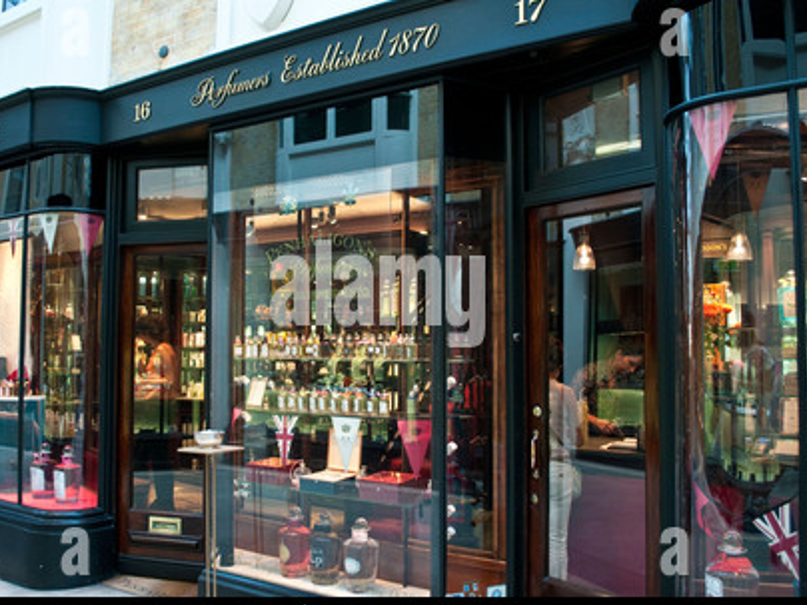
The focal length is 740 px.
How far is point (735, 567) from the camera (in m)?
3.674
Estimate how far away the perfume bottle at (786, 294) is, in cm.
359.6
